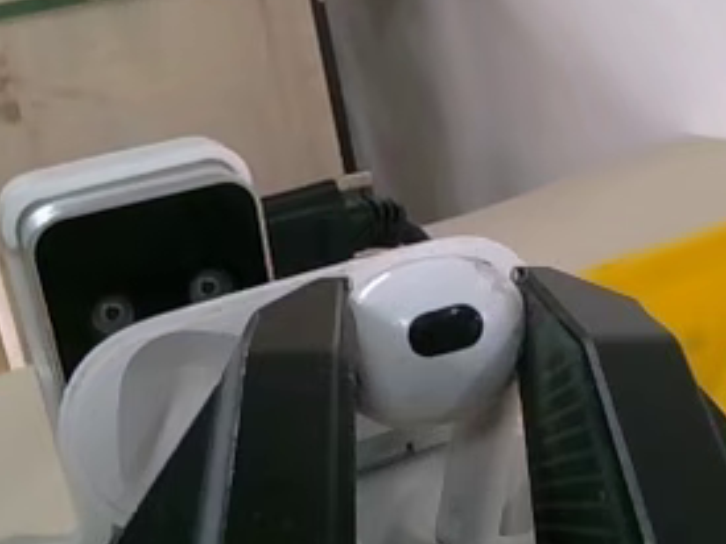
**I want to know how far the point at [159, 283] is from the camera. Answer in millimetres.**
199 mm.

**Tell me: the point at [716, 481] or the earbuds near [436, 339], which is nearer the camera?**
The point at [716, 481].

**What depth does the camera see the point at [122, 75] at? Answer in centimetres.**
109.0 cm.

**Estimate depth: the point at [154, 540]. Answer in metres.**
0.065 m.

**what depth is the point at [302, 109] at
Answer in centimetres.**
120.3 cm.

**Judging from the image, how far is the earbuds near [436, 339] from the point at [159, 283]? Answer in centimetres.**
11.5 cm.

